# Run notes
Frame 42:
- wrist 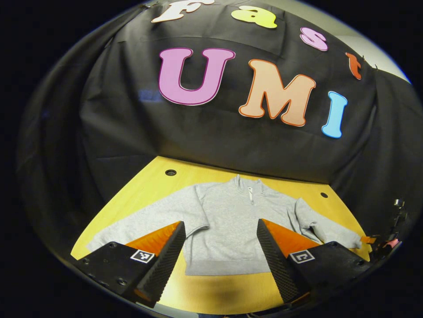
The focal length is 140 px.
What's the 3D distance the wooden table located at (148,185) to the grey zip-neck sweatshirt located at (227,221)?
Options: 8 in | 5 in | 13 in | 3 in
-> 13 in
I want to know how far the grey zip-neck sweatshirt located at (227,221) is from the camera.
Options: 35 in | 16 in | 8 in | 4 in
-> 16 in
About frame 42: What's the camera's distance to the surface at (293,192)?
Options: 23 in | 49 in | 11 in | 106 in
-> 23 in
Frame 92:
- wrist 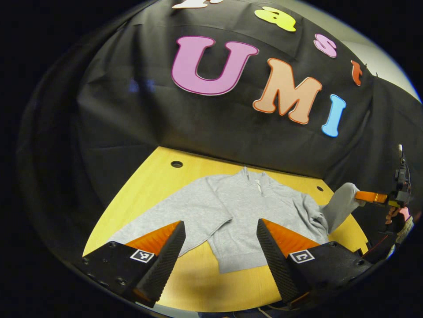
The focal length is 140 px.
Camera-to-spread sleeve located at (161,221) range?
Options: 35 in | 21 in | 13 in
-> 13 in
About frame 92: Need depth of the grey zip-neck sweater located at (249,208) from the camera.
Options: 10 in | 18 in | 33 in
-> 18 in
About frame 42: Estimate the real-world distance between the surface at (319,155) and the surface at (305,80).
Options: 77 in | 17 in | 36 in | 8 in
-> 17 in
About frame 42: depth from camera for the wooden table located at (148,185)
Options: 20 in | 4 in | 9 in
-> 20 in
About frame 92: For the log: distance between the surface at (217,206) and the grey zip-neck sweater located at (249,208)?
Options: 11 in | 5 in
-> 5 in
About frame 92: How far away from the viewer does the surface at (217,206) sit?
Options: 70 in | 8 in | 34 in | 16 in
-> 16 in
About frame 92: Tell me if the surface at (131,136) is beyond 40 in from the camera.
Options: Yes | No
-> No
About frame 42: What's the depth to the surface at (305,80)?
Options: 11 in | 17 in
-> 17 in
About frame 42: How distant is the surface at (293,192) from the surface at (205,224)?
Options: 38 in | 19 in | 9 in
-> 19 in
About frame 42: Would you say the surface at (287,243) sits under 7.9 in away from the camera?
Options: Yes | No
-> Yes
